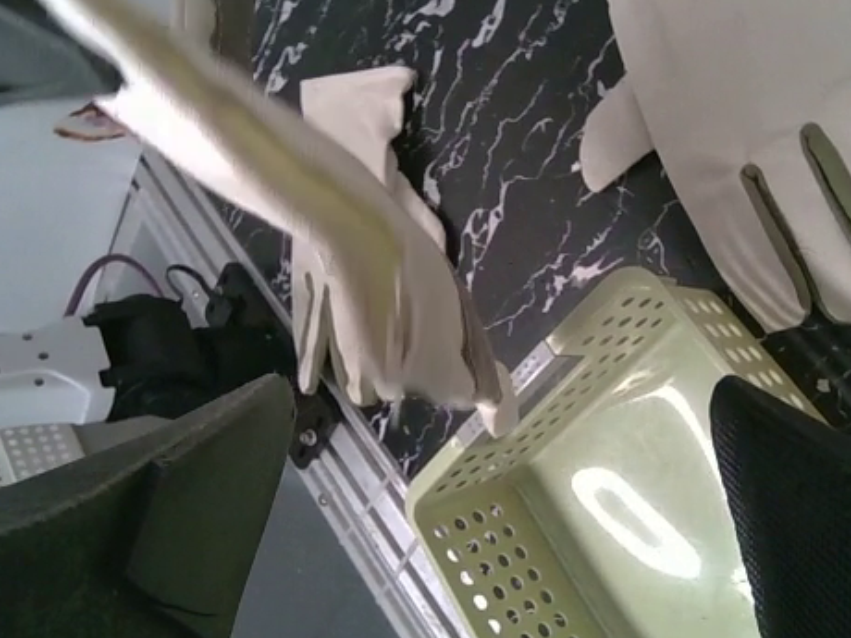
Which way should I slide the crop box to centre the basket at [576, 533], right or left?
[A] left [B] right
B
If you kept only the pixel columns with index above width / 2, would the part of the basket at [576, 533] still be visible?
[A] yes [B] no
A
